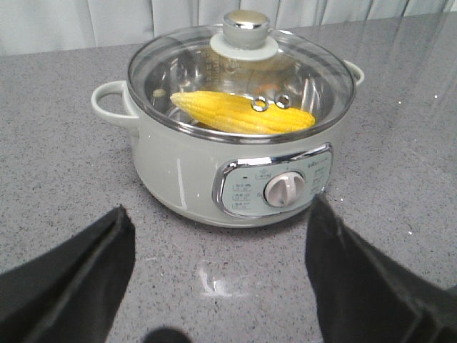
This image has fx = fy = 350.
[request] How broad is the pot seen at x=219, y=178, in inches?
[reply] 9.1 in
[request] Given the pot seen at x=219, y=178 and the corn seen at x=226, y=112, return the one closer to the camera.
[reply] The pot is nearer.
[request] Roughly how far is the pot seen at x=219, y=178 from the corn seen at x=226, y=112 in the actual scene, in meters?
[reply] roughly 0.121 m
